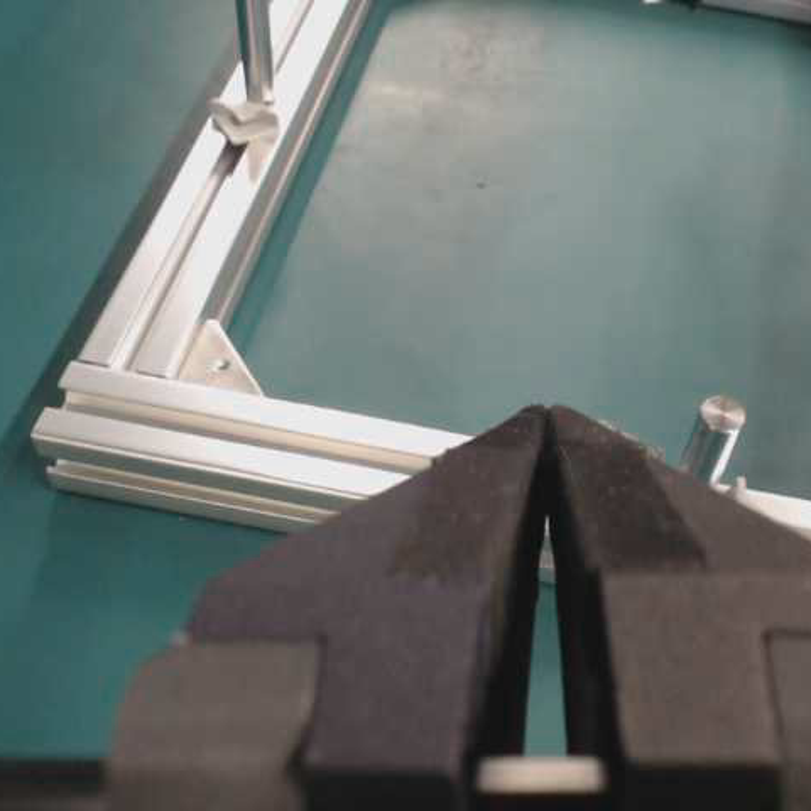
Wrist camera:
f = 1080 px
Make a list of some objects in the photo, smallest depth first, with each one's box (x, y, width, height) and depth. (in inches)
silver metal rod: [681, 395, 64, 88], 11.1 in
silver metal rod: [235, 0, 39, 105], 16.2 in

